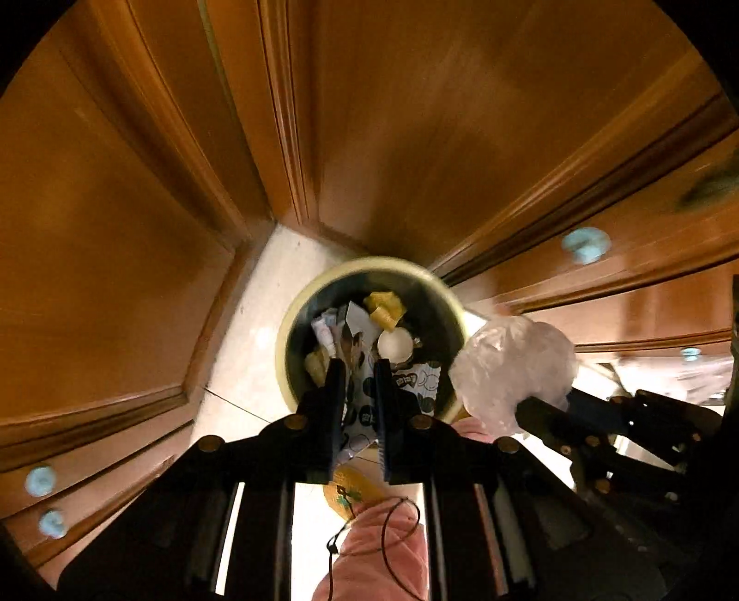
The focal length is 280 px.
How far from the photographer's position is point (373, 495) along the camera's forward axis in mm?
435

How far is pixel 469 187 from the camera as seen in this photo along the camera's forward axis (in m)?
0.233

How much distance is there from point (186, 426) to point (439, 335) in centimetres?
48.0

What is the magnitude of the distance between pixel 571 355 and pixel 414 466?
0.477ft

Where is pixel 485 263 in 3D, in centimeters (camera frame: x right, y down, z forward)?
(16.0, -4.2, 35.1)

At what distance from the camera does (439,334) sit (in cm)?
41.4

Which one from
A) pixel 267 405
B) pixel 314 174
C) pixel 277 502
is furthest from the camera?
pixel 267 405

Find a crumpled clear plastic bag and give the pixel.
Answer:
(513, 370)

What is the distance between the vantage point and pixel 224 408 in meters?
0.493

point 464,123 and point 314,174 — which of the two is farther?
point 314,174

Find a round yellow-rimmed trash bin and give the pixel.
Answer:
[296, 319]

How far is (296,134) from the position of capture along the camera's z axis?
0.252 metres

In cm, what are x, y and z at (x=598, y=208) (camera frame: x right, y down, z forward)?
(18.9, -7.0, 16.2)

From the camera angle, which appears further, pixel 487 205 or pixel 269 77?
pixel 487 205

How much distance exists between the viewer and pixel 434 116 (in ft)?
0.568

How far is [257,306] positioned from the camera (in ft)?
1.746

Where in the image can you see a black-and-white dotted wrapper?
[365, 393]

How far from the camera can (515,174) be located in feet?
0.615

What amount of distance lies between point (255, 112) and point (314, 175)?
113 millimetres

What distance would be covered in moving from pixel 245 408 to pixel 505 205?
0.550m
